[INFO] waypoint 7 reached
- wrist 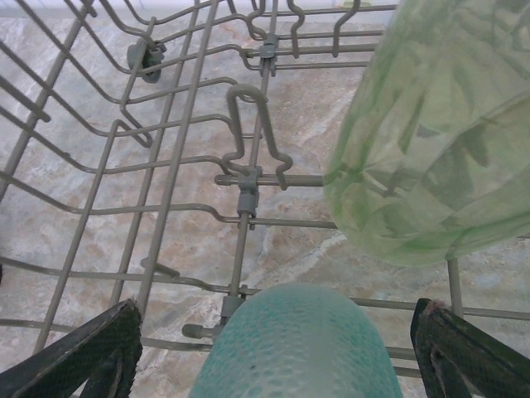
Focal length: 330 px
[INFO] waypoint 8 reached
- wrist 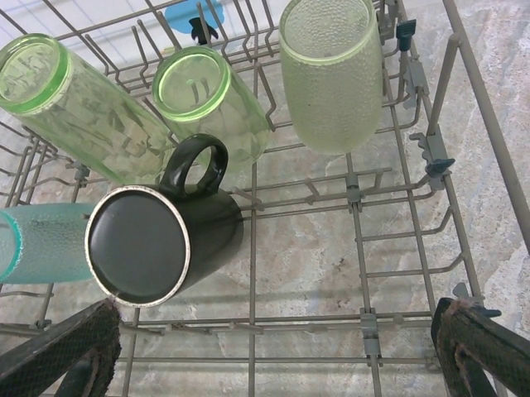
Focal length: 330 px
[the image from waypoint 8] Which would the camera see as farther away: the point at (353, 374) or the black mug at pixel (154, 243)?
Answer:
The point at (353, 374)
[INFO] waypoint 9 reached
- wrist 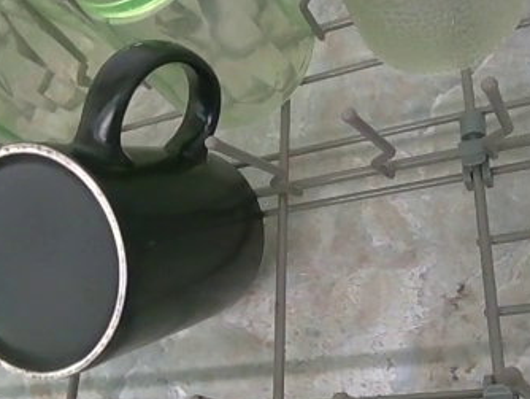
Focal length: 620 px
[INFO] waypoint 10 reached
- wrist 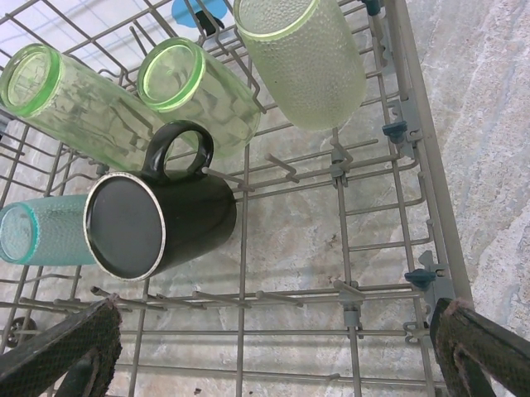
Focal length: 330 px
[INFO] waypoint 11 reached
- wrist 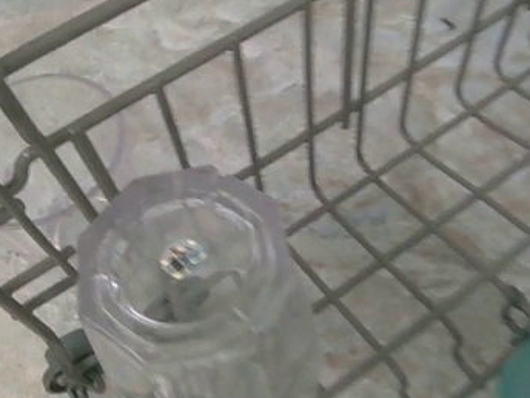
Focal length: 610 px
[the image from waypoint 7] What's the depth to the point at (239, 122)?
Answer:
13.1 cm
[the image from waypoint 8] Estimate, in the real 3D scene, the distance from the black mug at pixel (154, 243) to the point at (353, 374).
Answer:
18.1 cm
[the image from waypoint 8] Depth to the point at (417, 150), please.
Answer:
30.9 cm
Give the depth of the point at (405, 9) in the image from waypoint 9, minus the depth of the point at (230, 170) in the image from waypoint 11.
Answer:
-13.2 cm
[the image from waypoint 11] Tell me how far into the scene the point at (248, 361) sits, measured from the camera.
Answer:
17.2 cm
